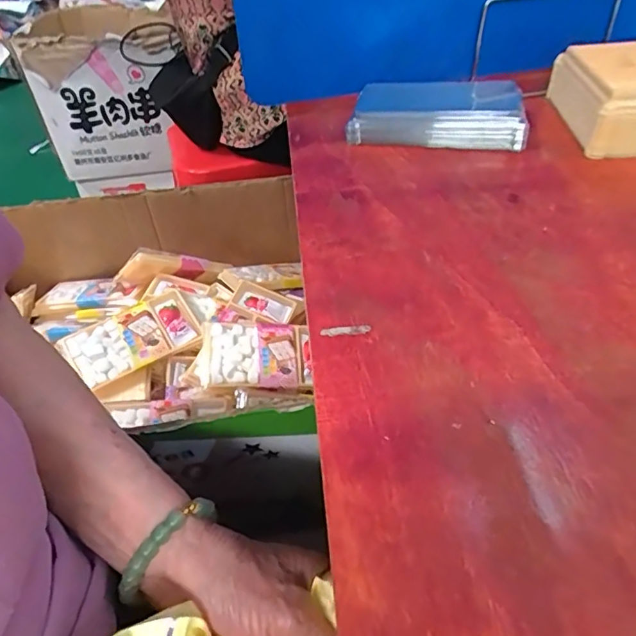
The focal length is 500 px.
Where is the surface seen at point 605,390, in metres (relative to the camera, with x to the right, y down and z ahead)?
(0.121, 0.031, 0.212)

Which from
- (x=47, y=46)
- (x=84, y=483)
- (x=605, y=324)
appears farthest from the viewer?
(x=47, y=46)

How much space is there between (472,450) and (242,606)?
14.2 centimetres

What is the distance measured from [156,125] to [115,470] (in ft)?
3.50

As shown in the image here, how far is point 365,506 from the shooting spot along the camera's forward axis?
181 mm

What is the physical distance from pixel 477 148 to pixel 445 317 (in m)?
0.21

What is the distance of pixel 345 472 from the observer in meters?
0.19

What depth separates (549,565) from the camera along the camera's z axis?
0.16 meters

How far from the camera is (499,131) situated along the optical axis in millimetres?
391

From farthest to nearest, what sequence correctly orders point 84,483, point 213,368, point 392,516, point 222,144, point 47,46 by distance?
point 47,46
point 222,144
point 213,368
point 84,483
point 392,516

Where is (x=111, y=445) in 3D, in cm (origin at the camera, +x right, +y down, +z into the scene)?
(-11.7, 7.2, 28.5)

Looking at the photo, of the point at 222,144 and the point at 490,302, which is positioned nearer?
the point at 490,302

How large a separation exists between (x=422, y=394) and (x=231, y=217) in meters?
0.51

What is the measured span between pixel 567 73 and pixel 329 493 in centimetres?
46.2

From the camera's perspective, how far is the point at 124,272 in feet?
2.09

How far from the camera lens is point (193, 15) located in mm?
770

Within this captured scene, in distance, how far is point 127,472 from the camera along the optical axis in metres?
0.28

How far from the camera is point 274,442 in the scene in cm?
41.1

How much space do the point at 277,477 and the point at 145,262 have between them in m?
0.31

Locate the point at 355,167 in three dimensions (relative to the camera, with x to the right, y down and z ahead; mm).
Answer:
(29, -118, 394)

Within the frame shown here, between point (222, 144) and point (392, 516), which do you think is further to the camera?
point (222, 144)

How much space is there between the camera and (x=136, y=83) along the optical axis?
110.0 cm

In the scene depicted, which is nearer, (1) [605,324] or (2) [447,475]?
(2) [447,475]
